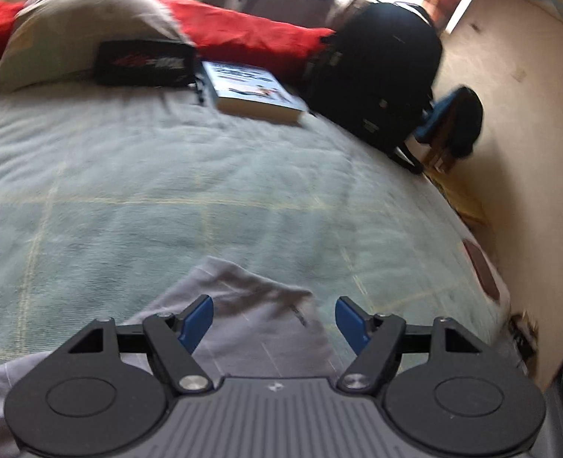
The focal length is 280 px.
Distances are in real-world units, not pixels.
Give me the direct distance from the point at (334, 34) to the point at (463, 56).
54.5 in
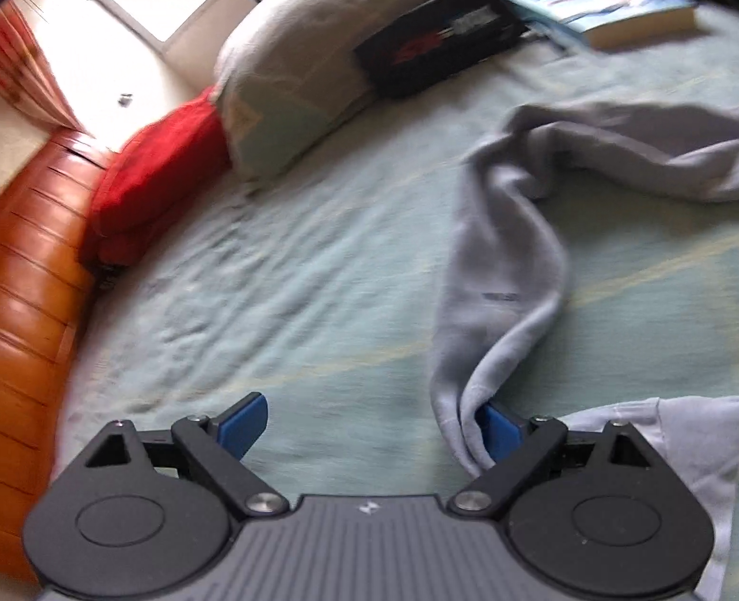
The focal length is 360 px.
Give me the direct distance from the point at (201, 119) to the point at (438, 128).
20.7 in
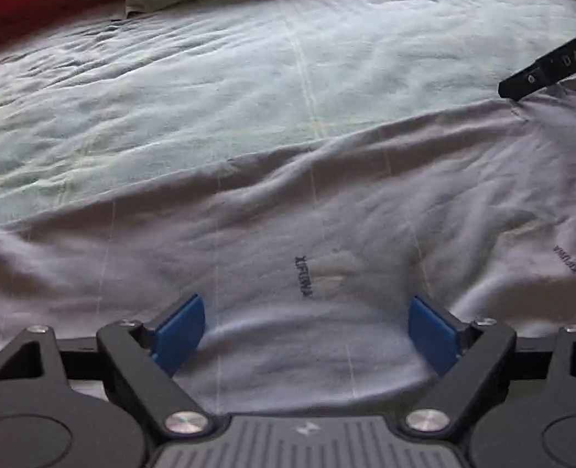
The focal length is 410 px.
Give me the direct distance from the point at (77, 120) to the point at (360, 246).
10.0 in
